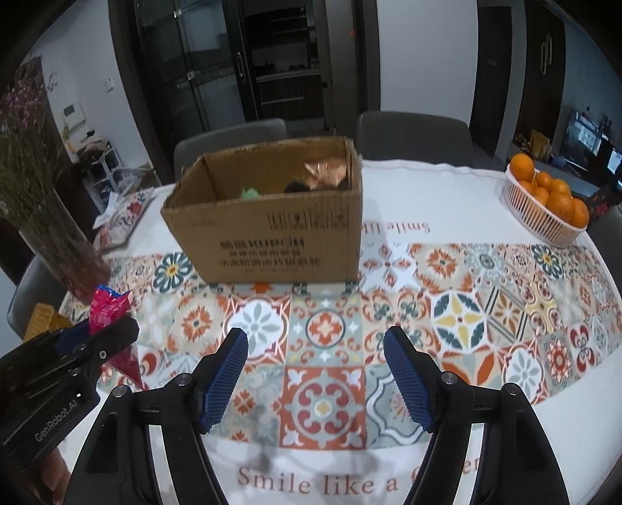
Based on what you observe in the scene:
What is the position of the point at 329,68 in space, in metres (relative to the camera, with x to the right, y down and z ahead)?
(0.091, -1.224, 1.091)

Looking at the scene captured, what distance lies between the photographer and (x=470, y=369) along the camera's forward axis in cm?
23.0

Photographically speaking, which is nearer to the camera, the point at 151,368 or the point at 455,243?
the point at 151,368

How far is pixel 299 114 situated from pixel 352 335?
10.781 feet

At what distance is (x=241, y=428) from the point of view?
218mm

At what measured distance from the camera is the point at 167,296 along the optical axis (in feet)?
1.131

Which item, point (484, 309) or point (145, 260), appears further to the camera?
point (145, 260)

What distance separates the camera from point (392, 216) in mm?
413

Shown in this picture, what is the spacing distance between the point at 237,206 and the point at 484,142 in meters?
3.276

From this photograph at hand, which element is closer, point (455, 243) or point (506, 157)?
point (455, 243)

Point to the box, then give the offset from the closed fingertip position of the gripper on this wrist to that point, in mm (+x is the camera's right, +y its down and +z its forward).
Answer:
(272, 229), offset (-46, -77, 124)

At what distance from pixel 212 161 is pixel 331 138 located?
189mm

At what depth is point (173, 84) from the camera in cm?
99.5

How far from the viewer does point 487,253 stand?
0.338 metres

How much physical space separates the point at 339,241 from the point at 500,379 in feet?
0.905

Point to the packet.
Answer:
[107, 311]

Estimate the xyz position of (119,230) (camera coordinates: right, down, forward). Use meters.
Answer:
(-0.469, -0.088, 0.431)

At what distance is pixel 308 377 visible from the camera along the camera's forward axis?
0.255 meters

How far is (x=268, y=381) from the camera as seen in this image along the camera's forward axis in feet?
0.835
